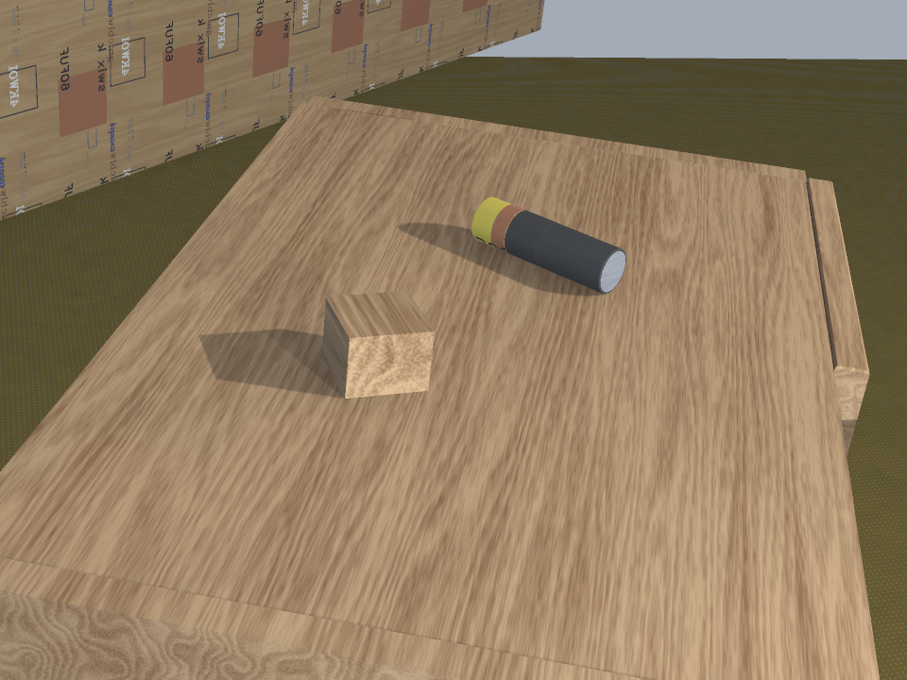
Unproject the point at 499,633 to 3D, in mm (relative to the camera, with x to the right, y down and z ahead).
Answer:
(13, 85, 413)

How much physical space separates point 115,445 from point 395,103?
438.3cm

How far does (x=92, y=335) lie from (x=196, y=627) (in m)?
2.912

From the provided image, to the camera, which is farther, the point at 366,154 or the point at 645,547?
the point at 366,154

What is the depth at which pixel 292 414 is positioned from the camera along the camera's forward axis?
1.659 ft

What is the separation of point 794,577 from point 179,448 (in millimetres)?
206

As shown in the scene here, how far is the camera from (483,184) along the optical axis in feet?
2.332

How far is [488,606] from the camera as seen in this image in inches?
16.66

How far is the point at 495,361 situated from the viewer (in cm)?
55.4

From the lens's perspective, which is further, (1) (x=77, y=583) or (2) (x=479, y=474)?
(2) (x=479, y=474)

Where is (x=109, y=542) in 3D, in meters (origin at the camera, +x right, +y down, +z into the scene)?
(-0.105, 0.062, 0.432)

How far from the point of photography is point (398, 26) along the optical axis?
4880 mm

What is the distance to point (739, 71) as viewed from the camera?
18.027ft

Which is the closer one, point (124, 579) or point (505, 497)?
point (124, 579)

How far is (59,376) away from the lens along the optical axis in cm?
304.9

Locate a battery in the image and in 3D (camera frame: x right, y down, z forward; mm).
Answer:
(549,245), at (42, -41, 617)

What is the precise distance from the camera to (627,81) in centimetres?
524.1

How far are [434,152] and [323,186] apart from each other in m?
0.079
